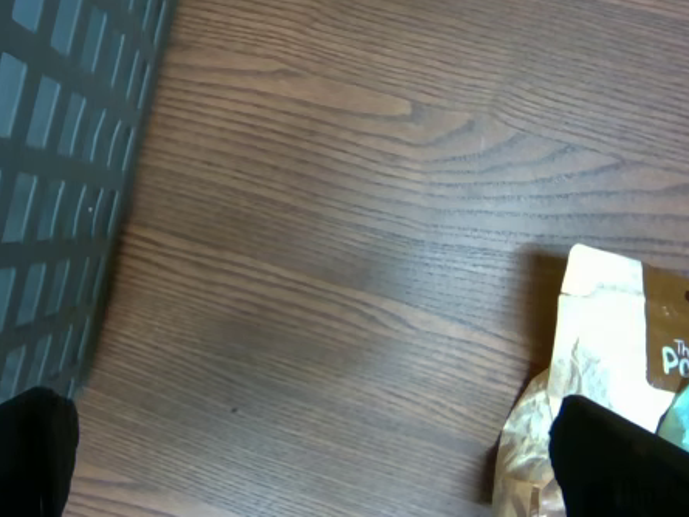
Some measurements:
Prompt: Pushing the cream packet at 652,325 from its right side in the image, would it travel toward the middle or the edge of the photo?
Response: the middle

Prompt: Would someone who claims the cream packet at 652,325 lies right of the image centre be mistaken?
Response: no

